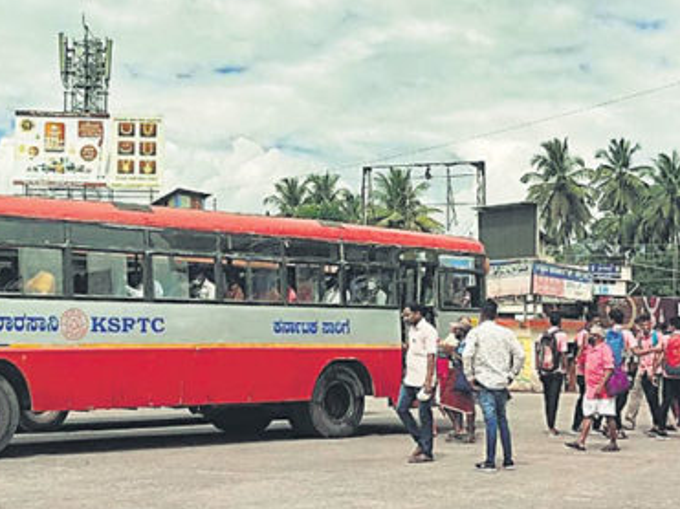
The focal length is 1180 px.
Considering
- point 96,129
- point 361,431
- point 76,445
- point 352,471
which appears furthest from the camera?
point 96,129

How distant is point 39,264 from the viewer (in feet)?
44.4

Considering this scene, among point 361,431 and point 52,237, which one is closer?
point 52,237

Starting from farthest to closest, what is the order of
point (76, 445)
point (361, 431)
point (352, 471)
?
point (361, 431)
point (76, 445)
point (352, 471)

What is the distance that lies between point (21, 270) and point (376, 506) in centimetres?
580

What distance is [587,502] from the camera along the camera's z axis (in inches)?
394

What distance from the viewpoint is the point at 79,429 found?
716 inches

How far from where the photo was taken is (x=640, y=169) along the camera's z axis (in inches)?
3070

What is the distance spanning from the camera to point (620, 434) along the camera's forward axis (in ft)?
57.1

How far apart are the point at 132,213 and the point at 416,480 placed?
5.33 meters

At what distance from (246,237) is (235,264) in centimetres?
41

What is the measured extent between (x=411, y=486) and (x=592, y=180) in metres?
69.0

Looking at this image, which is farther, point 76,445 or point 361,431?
point 361,431

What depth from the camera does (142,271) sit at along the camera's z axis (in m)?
14.5

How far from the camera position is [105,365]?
1403 centimetres

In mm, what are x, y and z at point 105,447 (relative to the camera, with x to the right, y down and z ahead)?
(-2980, 2457, 14911)

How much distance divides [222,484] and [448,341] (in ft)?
16.8

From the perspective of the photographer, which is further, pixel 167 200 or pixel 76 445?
pixel 167 200

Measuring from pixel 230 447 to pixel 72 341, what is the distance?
2.62m

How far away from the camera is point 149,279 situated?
14.6 m

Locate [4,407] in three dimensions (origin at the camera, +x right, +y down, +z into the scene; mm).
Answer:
(-3735, 1704, 13035)

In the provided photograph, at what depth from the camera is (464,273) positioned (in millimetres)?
18946

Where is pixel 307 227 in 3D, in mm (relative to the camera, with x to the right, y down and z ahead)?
(-463, -372, 16597)
